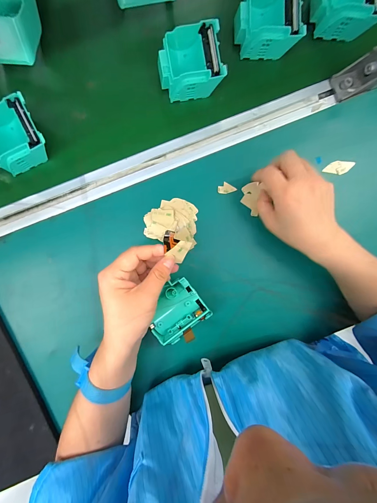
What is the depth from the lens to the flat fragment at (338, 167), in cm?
33.7
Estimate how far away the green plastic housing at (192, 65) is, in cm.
32.1
